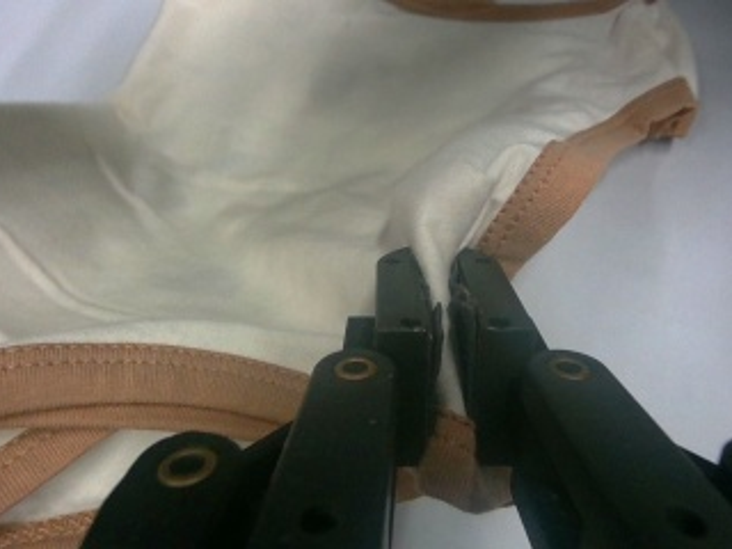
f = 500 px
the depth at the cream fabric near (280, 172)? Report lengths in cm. 21.0 cm.
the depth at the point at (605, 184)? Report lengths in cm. 16.2 cm.
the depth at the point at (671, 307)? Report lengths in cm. 14.3 cm.
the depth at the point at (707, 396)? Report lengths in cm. 13.1 cm.
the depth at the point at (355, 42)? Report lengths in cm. 21.8 cm.
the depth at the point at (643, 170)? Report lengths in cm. 16.1 cm.
